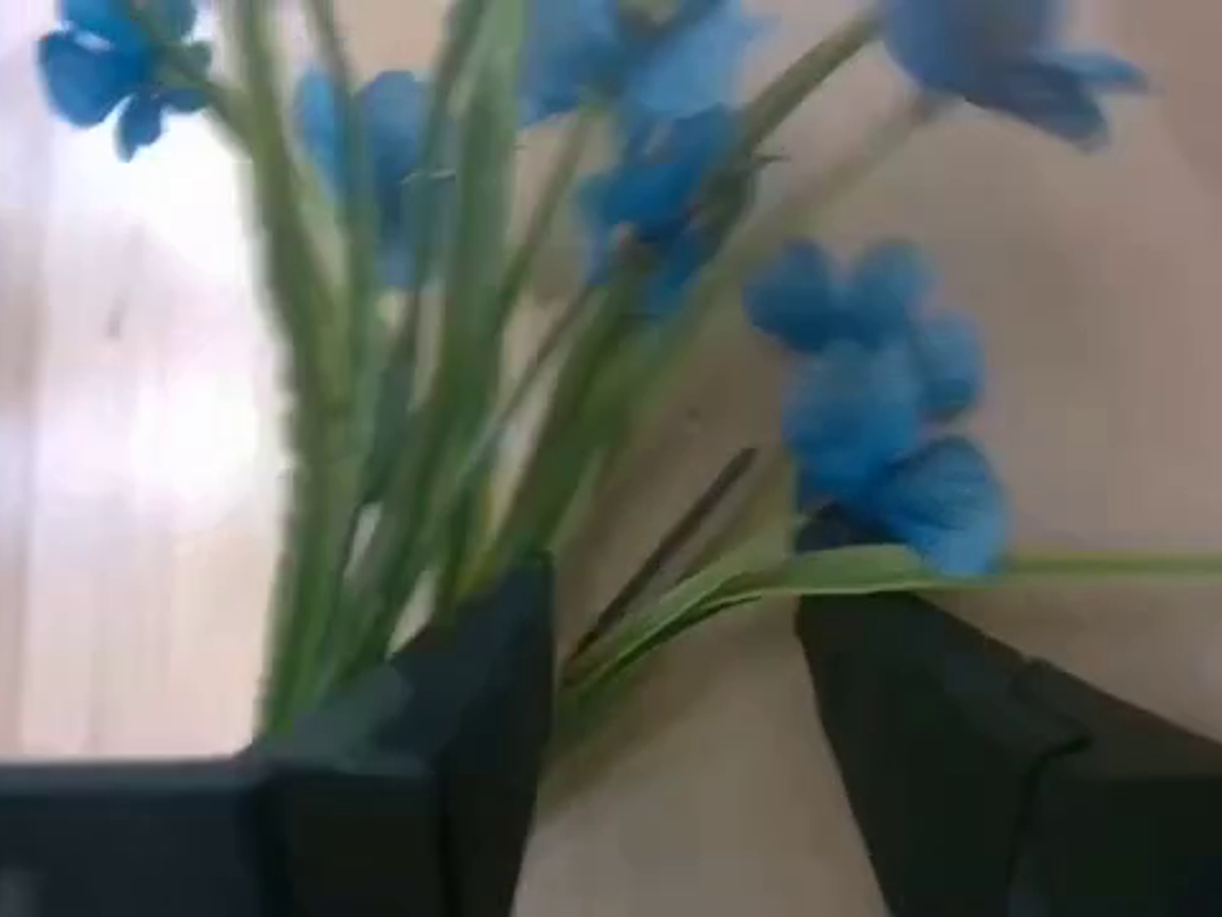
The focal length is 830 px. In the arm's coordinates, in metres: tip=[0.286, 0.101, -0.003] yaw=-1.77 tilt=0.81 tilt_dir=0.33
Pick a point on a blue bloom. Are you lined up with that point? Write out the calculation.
Blue bloom: at (971, 47)
Where the gripper would land, going straight down: (699, 595)
Gap right in the picture ≈ 0.043 m
Gap up in the picture ≈ 0.074 m
Picture right, in the arm's axes = (cos(yaw), sin(yaw)) = (cos(-1.77), sin(-1.77)) = (-0.198, -0.980)
Picture up, in the arm's axes = (-sin(yaw), cos(yaw)) = (0.980, -0.198)
Move = gap right × picture right + gap up × picture up = 0.043 × (-0.198, -0.980) + 0.074 × (0.980, -0.198) = (0.064, -0.057) m
New position = tip + move = (0.286, 0.101) + (0.064, -0.057) = (0.350, 0.044) m
Length of the move = √(0.064² + (-0.057)²) = 0.086 m
Lined up (within 0.02 m)? 0.086 ≥ 0.02, so no
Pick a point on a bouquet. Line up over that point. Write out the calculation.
Bouquet: at (400, 255)
Where the gripper would land, going straight down: (699, 595)
Gap right in the picture ≈ -0.045 m
Gap up in the picture ≈ 0.057 m
Picture right, in the arm's axes = (cos(yaw), sin(yaw)) = (cos(-1.77), sin(-1.77)) = (-0.198, -0.980)
Picture up, in the arm's axes = (-sin(yaw), cos(yaw)) = (0.980, -0.198)
Move = gap right × picture right + gap up × picture up = -0.045 × (-0.198, -0.980) + 0.057 × (0.980, -0.198) = (0.065, 0.033) m
New position = tip + move = (0.286, 0.101) + (0.065, 0.033) = (0.351, 0.134) m
Length of the move = √(0.065² + 0.033²) = 0.073 m
Already lined up (within 0.02 m)? 0.073 ≥ 0.02, so no
